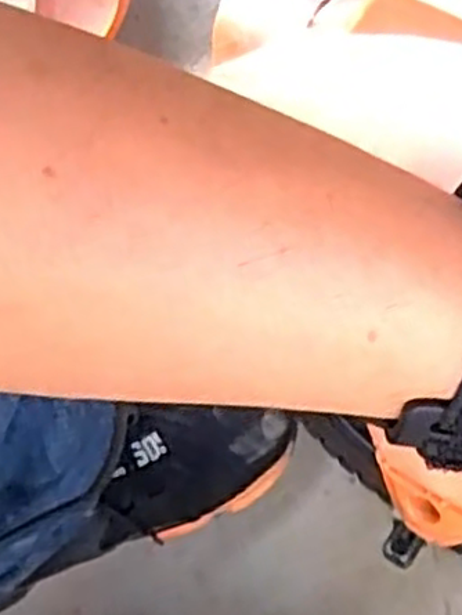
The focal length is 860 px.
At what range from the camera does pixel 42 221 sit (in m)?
0.151

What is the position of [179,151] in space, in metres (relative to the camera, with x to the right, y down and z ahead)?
(-0.010, -0.029, 0.159)

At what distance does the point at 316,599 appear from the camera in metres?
0.629

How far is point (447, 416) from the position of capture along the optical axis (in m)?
0.184

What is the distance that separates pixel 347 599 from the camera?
2.054 ft

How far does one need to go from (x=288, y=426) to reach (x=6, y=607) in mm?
225

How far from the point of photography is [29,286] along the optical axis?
157 mm

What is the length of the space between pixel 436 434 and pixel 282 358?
0.043 m

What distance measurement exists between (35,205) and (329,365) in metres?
0.065

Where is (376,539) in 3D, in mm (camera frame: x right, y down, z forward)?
(105, 162, 633)

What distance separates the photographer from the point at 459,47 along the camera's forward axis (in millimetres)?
291

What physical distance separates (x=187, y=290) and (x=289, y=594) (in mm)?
513

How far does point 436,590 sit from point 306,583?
9.0cm

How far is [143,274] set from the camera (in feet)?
0.519

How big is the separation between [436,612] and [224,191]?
0.528m

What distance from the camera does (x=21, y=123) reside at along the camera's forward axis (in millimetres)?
150

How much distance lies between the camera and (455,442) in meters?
0.190

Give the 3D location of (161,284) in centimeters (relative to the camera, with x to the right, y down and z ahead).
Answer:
(-1.2, -0.5, 16.0)
